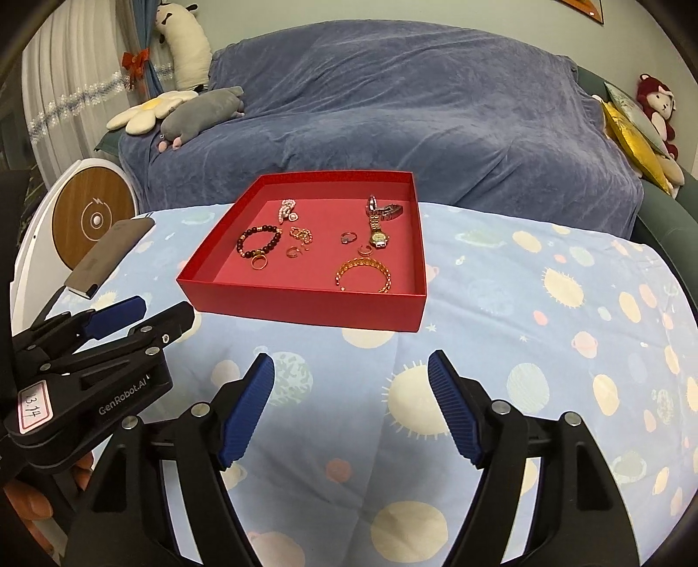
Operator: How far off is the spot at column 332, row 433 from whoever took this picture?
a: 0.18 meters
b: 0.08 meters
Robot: a
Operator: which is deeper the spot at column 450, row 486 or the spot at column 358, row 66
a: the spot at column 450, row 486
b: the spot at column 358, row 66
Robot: b
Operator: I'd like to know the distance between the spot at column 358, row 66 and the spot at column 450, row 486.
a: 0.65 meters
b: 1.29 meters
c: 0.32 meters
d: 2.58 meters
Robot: b
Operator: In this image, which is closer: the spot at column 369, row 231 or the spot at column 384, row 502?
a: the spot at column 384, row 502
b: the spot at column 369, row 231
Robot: a
